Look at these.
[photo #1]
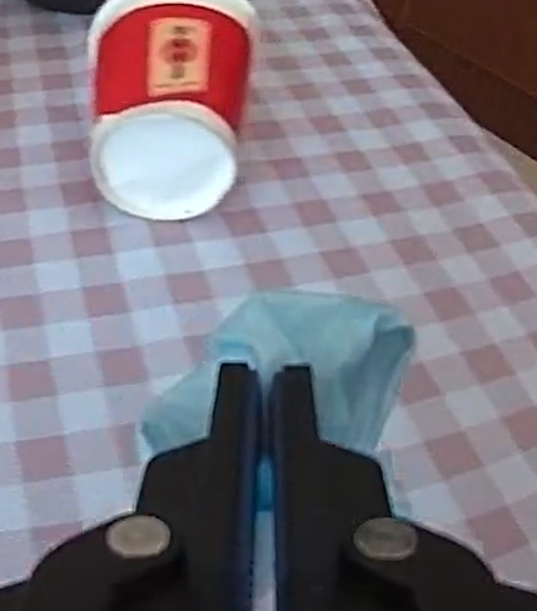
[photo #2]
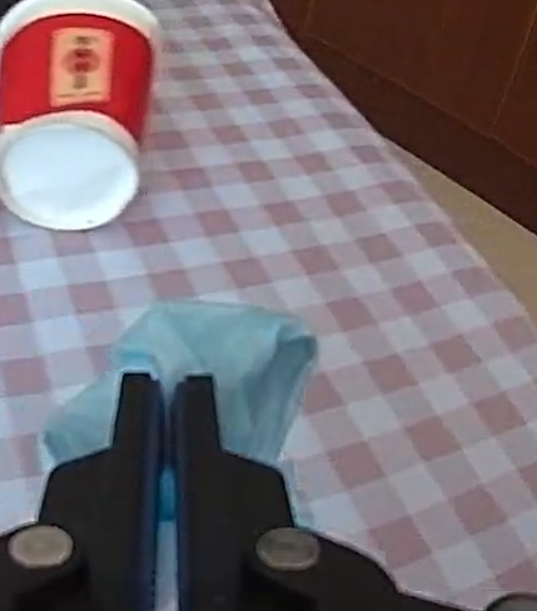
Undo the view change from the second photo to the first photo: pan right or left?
right
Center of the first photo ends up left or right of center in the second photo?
left
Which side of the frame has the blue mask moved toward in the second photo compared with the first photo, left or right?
left
